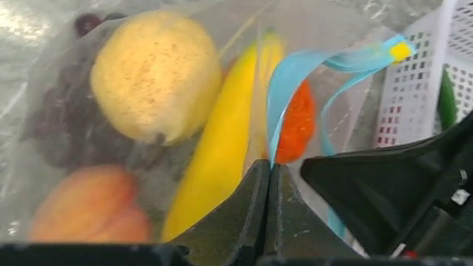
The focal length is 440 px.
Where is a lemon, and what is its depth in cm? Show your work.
Pixel: (156, 90)
Endpoints: (125, 135), (189, 19)
Size in the image = √((189 - 125)² + (135 - 19)²) = 132 px
True size ≈ 8.6 cm
Depth = focal length × true size / size in the image = 440 × 8.6 / 132 = 28.7 cm
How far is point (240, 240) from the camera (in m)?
0.082
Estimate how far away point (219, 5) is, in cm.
37.3
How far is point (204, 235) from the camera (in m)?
0.085
